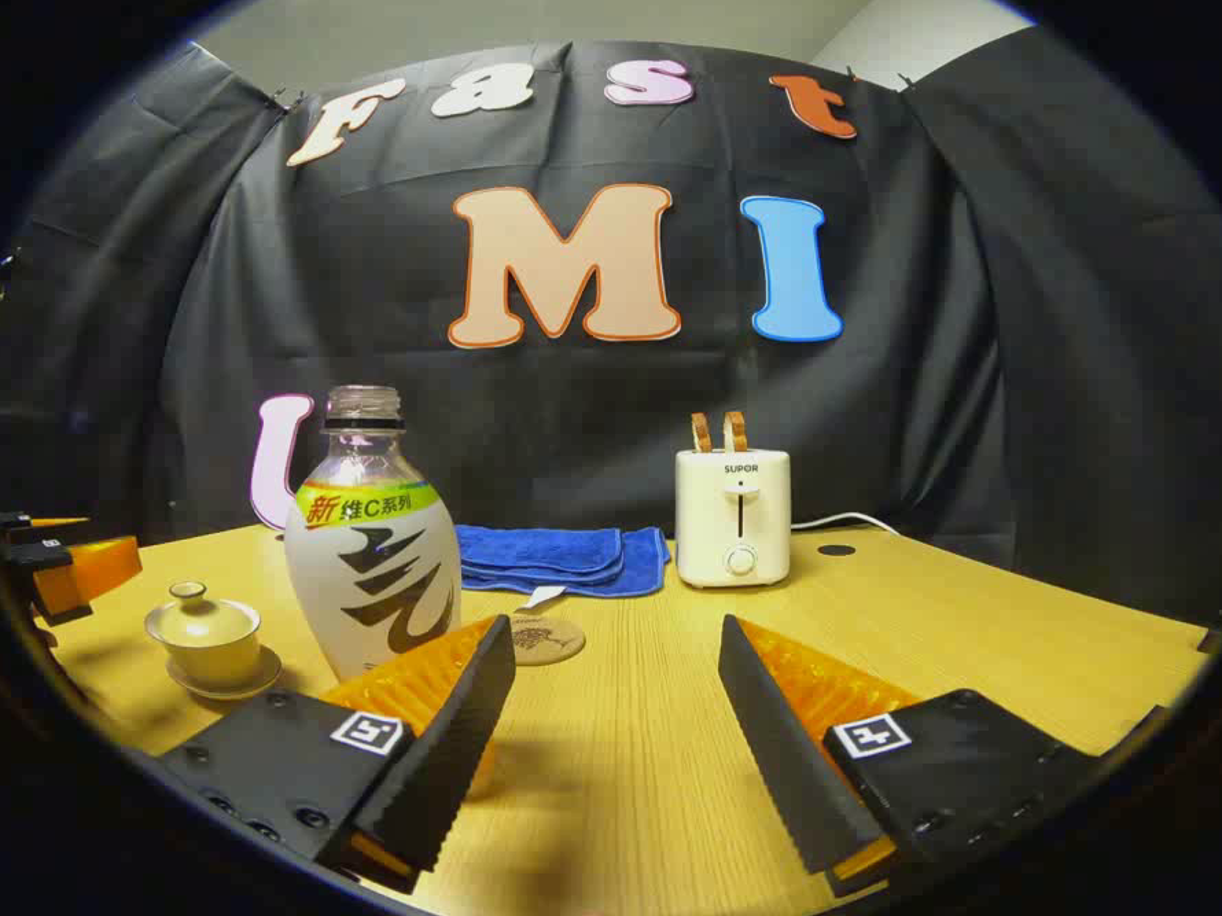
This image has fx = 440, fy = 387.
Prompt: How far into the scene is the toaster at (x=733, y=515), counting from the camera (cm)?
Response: The toaster at (x=733, y=515) sits about 41 centimeters away.

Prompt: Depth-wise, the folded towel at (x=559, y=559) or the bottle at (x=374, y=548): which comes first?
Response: The bottle.

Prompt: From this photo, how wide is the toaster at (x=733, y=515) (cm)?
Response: About 12 centimeters across.

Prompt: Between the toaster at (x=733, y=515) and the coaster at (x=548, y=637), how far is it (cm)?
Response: 22 centimeters

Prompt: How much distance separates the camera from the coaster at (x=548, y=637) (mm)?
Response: 317 millimeters.

